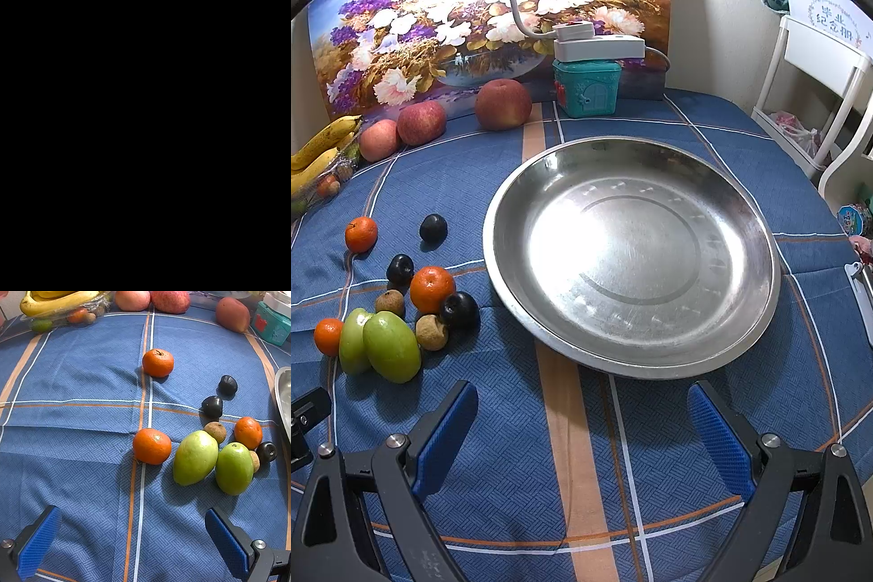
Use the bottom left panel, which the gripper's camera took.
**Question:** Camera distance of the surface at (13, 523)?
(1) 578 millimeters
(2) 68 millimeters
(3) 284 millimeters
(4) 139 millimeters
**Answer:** 4

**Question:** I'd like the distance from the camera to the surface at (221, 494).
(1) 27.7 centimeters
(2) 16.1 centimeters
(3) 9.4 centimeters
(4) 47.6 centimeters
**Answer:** 2

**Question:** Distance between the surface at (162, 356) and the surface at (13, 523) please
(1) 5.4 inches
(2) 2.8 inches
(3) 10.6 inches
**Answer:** 3

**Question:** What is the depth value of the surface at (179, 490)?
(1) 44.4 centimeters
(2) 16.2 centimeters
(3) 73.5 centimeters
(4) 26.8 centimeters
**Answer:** 2

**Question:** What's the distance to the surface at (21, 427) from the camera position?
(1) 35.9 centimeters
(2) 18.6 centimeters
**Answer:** 2

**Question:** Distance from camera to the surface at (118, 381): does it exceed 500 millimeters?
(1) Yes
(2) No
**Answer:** 2

